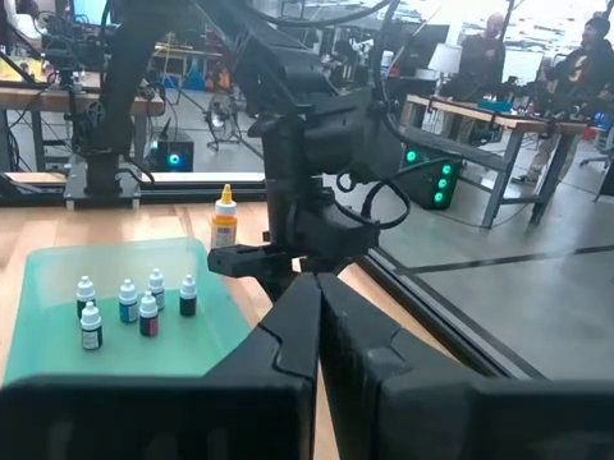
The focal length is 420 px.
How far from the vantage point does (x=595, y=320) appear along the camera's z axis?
2280 millimetres

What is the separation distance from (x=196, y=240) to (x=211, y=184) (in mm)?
348

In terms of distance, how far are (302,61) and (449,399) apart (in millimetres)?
375

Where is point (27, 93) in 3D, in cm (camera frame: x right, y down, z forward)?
(-107.9, -52.7, 150.7)

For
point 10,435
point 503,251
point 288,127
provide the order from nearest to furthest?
point 10,435, point 288,127, point 503,251

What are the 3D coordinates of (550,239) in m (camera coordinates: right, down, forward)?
(1.822, 0.071, 3.242)

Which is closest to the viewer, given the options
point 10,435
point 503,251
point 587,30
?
point 10,435

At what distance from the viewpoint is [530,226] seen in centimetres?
344.8

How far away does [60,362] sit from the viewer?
38.1cm

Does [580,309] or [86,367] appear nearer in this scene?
[86,367]

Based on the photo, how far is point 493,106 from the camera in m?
3.20

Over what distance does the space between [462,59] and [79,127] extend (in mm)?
3289

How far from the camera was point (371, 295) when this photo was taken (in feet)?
1.88

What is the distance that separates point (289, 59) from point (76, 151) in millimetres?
469

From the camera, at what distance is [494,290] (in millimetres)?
2426

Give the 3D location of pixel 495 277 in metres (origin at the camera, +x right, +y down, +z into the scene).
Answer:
(1.127, 0.287, 2.575)

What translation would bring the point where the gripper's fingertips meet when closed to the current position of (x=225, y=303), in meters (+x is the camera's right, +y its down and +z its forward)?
(-0.091, 0.062, 0.338)

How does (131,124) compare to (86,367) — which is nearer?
(86,367)

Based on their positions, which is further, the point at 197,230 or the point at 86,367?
the point at 197,230

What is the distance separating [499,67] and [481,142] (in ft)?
1.98

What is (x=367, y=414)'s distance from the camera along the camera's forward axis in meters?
0.07

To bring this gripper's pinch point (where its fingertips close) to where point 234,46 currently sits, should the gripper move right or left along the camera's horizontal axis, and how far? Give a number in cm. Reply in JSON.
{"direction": "left", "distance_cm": 7.1}

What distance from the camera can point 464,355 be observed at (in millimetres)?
473

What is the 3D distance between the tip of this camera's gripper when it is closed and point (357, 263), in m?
0.55

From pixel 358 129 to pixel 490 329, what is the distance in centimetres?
200.9

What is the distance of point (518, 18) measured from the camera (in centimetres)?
367.9

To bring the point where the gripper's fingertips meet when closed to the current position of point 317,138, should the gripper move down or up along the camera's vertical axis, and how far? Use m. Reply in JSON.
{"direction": "up", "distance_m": 0.096}
